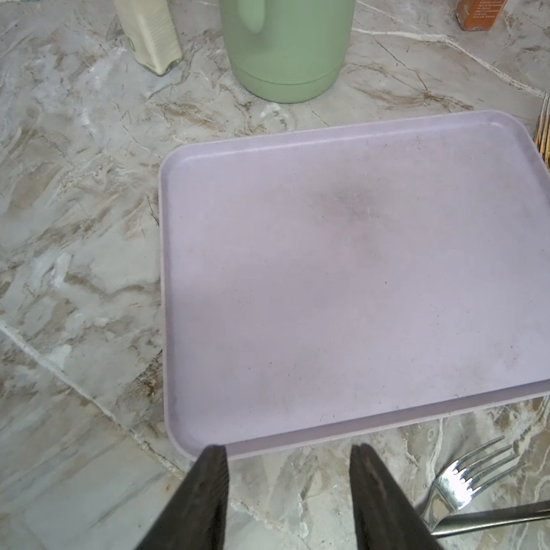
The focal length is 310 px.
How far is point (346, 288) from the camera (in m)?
0.269
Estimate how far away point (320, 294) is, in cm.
26.6
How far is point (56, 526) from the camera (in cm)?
20.9
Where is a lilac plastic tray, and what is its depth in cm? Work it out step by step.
Pixel: (385, 285)
Edges: (366, 124), (405, 424)
Size in pixels = sqrt((405 - 366)^2 + (424 - 124)^2) = 303 px
Real size: about 27.2 cm
Depth = focal length * real size / size in pixels = 310 * 27.2 / 303 = 27.8 cm
